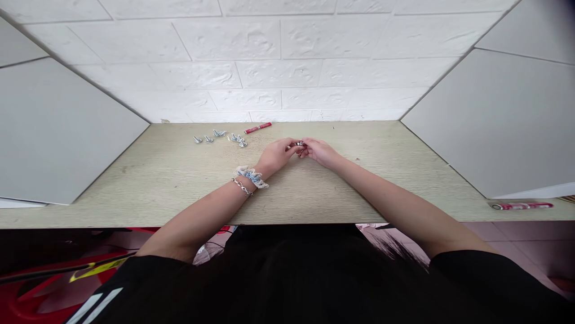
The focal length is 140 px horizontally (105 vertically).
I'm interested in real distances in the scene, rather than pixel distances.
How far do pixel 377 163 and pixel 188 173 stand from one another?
0.47m

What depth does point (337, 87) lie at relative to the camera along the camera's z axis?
1.261 ft

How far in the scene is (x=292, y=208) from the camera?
28.0 cm

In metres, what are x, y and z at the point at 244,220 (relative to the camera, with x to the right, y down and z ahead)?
(-0.071, 0.141, 0.266)

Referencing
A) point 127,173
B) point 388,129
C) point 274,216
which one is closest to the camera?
point 274,216

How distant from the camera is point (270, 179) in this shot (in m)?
0.33

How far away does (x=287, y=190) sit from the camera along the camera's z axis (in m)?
0.31

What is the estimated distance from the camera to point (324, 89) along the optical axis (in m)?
0.39

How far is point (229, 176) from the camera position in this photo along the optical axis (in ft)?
1.11

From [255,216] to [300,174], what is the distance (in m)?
0.15

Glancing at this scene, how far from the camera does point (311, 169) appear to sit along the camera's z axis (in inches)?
13.73

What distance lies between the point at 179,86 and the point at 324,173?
1.561 ft

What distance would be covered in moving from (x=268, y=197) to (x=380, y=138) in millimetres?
397

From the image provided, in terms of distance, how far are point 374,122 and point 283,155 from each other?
41.0 centimetres

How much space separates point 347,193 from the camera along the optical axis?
30.3 cm

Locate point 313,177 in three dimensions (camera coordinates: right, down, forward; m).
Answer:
(0.073, 0.044, 0.330)

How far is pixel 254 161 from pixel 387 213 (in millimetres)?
307

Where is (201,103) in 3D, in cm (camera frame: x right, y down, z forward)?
(-23.9, -23.4, 42.4)

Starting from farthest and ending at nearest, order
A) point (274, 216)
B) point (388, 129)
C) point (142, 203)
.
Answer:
1. point (388, 129)
2. point (142, 203)
3. point (274, 216)

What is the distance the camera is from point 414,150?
392 millimetres

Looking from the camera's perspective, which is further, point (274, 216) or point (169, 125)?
point (169, 125)

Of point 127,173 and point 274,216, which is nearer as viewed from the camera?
point 274,216

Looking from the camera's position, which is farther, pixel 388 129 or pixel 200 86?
pixel 388 129
